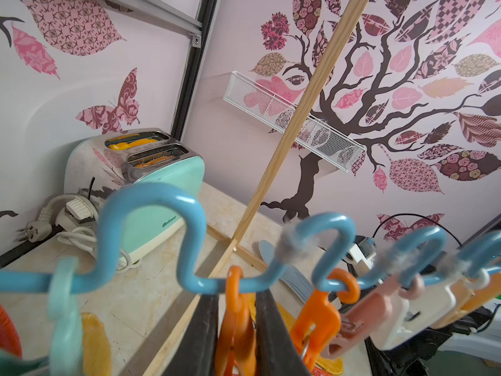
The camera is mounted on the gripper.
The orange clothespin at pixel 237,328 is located 0.02 meters from the end effector's fingertips.
